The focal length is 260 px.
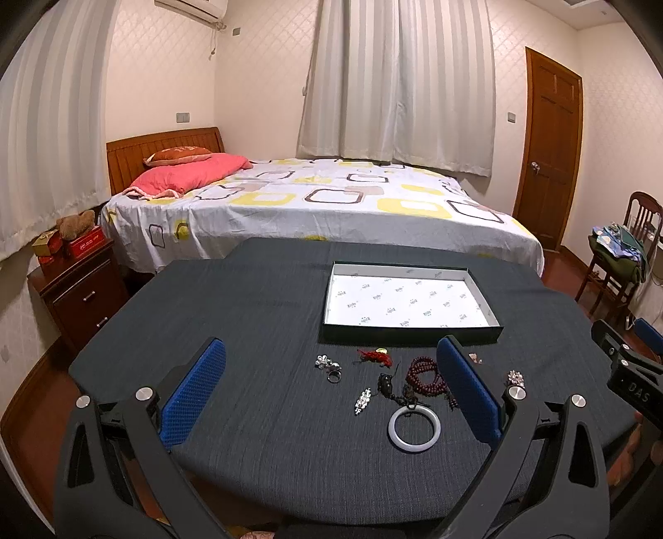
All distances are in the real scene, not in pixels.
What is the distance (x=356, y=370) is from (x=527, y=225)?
8.635ft

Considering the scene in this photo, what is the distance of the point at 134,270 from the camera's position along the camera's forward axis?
1.021 meters

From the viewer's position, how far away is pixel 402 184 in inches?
48.99

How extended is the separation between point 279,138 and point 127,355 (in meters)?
2.178

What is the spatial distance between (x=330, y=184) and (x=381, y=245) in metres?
0.546

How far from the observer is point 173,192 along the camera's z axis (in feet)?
3.456

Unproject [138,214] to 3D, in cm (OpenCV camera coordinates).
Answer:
(-89.2, -24.6, 91.2)

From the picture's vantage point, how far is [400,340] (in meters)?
0.405

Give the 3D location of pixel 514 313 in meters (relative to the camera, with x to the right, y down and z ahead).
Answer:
(0.408, 0.102, 0.460)

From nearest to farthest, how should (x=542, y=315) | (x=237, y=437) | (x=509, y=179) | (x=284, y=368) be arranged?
(x=237, y=437), (x=284, y=368), (x=542, y=315), (x=509, y=179)

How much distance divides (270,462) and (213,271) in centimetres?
47.9

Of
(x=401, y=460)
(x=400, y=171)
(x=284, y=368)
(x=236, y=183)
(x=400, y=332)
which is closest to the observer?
(x=401, y=460)

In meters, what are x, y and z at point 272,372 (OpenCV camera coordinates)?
(-0.089, 0.158, 0.353)

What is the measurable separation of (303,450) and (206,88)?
265.1cm

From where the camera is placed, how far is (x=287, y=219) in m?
0.842

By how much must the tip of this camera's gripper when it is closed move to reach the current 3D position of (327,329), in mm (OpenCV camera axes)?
(-7, 65, 274)

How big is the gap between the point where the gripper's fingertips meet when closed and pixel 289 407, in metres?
0.237

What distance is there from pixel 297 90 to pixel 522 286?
2201 mm

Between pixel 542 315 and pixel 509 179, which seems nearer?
pixel 542 315

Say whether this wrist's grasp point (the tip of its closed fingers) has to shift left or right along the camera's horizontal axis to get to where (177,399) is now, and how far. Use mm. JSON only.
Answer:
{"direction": "left", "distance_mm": 52}

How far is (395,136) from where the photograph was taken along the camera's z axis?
187.1 cm

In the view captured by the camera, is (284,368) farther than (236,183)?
No

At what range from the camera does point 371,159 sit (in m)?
1.997

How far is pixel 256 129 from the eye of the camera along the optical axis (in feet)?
6.697

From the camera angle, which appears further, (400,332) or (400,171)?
(400,171)

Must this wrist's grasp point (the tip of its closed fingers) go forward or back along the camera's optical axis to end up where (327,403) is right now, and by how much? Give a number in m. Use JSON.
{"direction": "forward", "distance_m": 0.180}

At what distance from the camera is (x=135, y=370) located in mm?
313
